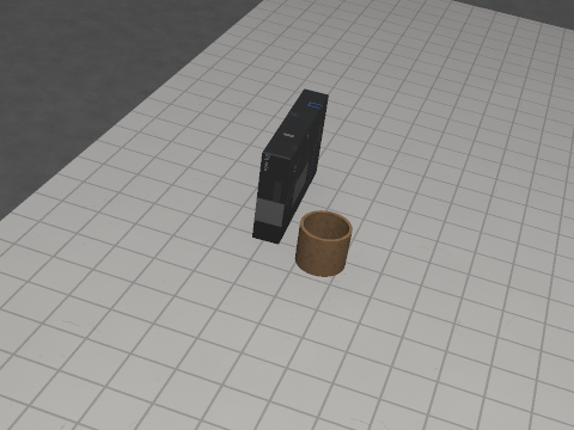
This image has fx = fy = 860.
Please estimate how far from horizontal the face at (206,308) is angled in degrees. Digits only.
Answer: 0
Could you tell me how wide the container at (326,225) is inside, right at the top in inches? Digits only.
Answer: 1
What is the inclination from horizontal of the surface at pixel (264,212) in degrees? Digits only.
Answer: 90
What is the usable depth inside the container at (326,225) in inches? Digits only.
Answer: 1
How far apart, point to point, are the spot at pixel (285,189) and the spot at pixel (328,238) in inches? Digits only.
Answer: 2
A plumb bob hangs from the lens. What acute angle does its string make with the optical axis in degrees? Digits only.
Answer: 56
